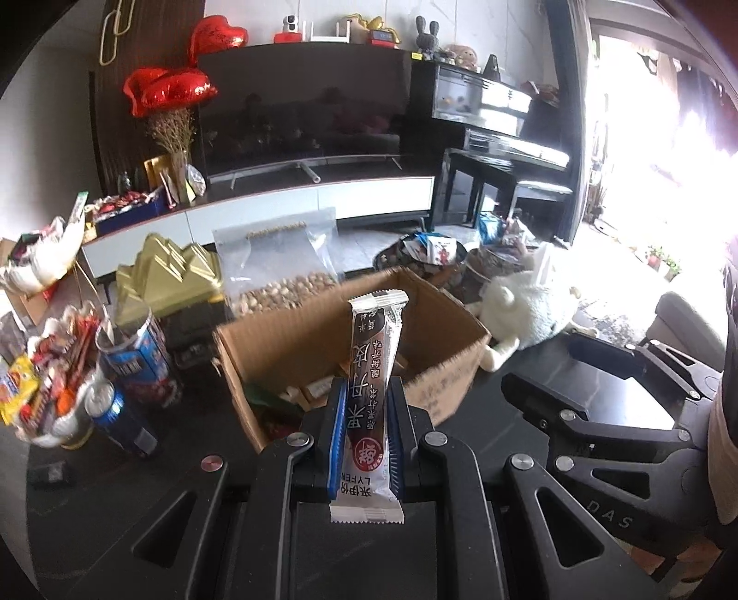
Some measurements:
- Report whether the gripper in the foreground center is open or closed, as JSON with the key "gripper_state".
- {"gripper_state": "closed"}
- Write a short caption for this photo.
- A robotic gripper holds up a wrapped snack on a dark table cluttered with treats in a living room.
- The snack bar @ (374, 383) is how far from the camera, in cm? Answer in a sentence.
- In camera coordinates, the snack bar @ (374, 383) has a depth of 11.5 cm.
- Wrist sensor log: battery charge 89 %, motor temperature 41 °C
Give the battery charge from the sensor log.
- The battery charge is 89 %.
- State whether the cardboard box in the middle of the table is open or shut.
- The cardboard box is open at the top.
